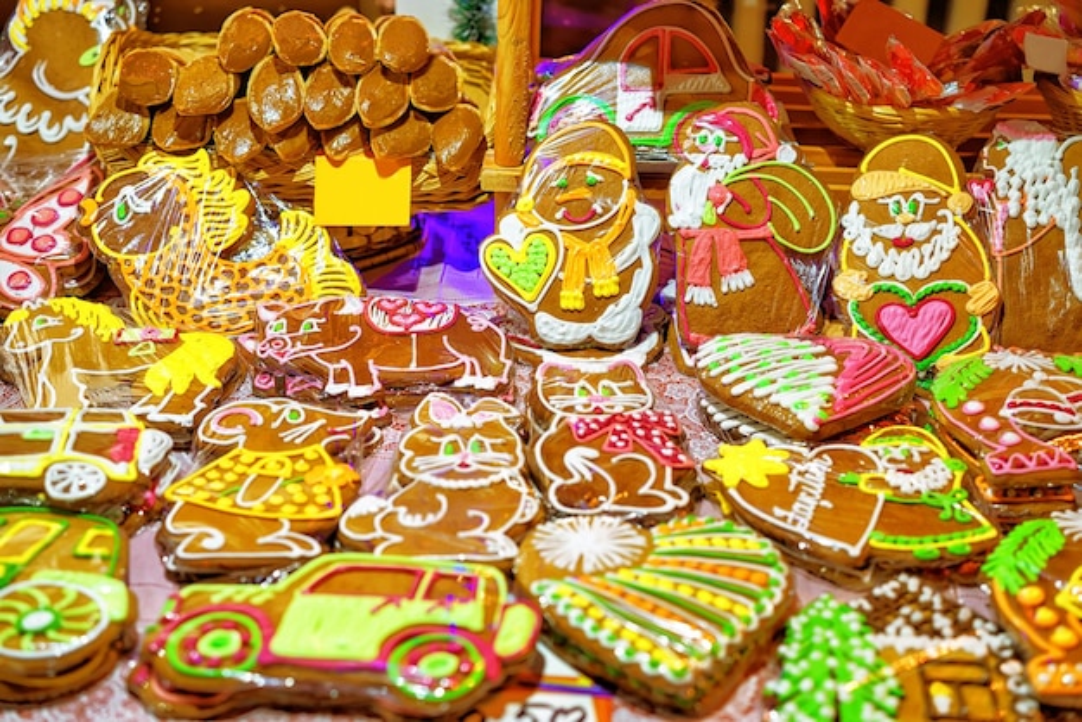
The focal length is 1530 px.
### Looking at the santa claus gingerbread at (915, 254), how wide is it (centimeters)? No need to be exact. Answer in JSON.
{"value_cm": 10}

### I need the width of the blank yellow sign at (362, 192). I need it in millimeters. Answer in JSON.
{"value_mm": 70}

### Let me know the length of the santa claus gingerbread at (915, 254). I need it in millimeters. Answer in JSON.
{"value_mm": 164}

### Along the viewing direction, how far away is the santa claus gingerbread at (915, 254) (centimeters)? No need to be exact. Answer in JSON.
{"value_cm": 105}

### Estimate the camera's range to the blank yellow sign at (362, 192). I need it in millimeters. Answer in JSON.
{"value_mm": 1122}

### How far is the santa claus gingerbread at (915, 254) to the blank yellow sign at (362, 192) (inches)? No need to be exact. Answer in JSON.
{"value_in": 16}

